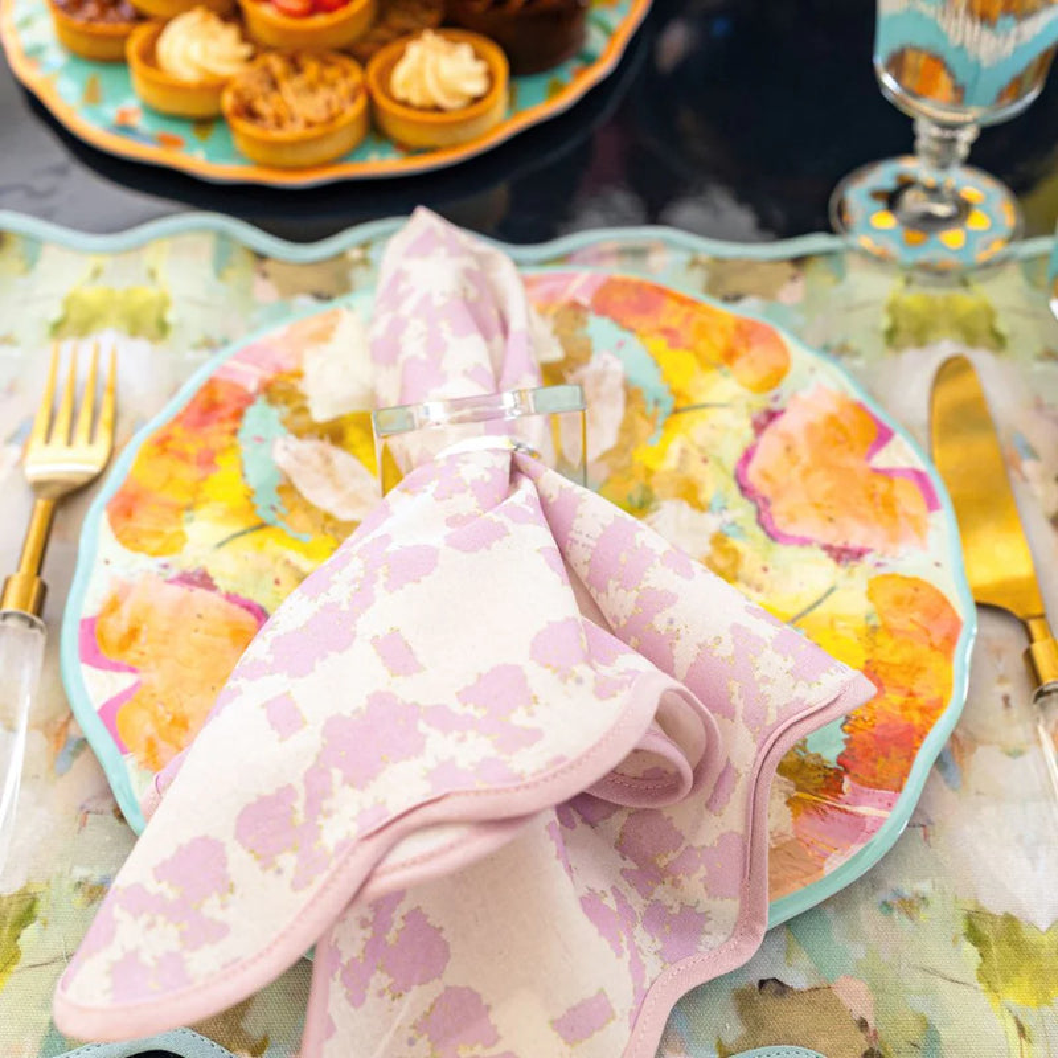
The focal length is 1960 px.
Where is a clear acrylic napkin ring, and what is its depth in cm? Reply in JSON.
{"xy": [486, 421], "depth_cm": 56.5}
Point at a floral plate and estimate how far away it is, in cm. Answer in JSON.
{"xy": [651, 455], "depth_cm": 63.2}
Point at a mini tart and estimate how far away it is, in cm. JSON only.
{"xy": [300, 138], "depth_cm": 73.3}
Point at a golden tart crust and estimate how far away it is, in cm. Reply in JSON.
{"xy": [296, 109], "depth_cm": 74.3}
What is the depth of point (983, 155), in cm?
78.1
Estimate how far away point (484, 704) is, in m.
0.489
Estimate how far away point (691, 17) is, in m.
0.842
